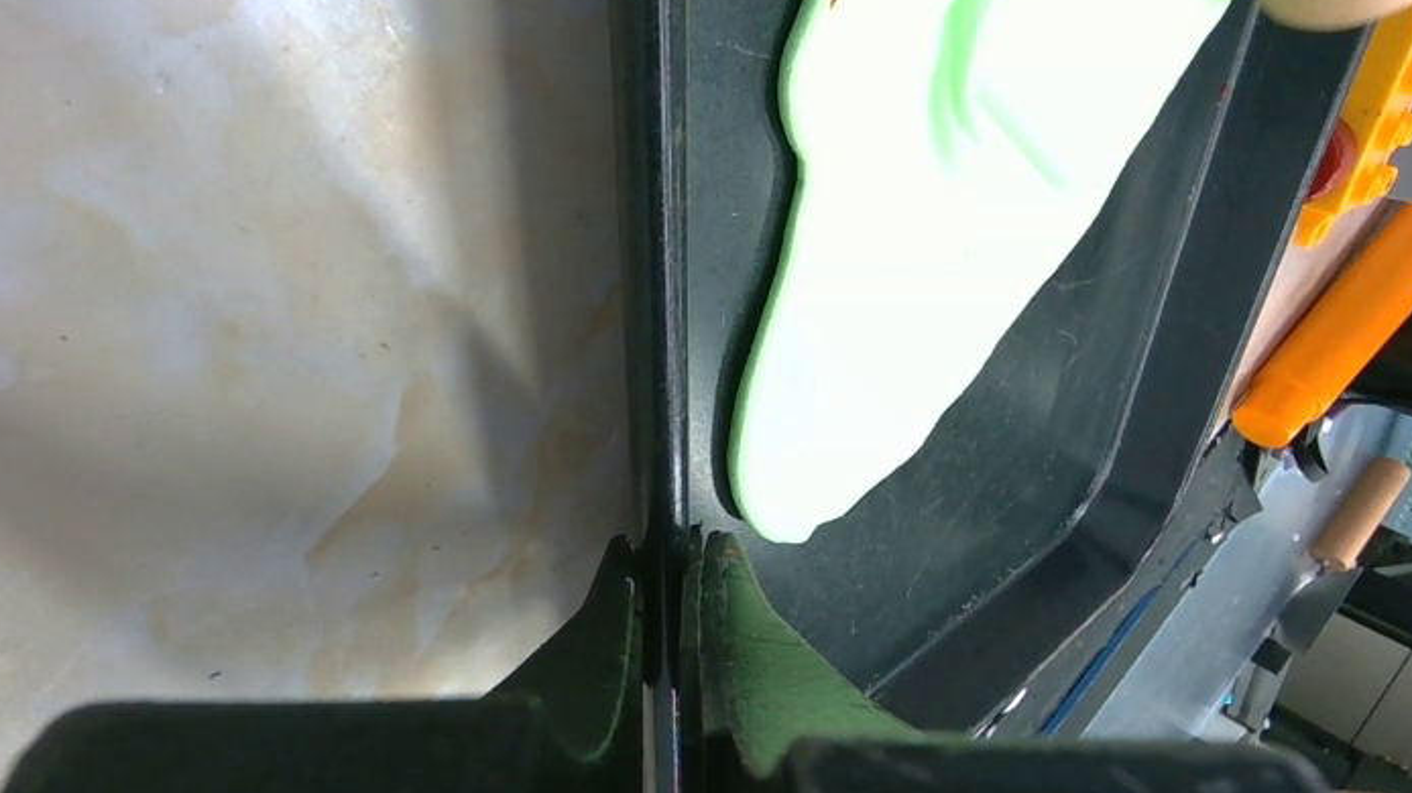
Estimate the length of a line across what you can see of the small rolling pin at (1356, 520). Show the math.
Physical size: about 11.1 cm
Opposite edges: (1320, 571), (1399, 462)
Size in the image = sqrt((1399 - 1320)^2 + (571 - 462)^2) = 135 px
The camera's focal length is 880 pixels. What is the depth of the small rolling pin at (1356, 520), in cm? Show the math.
Depth = focal length * physical size / size in the image = 880 * 11.1 / 135 = 72.4 cm
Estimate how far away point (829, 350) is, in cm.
16.5
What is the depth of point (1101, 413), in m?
0.288
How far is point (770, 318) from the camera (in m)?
0.151
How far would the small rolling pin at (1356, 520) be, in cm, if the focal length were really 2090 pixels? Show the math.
Depth = focal length * physical size / size in the image = 2090 * 11.1 / 135 = 171.8 cm
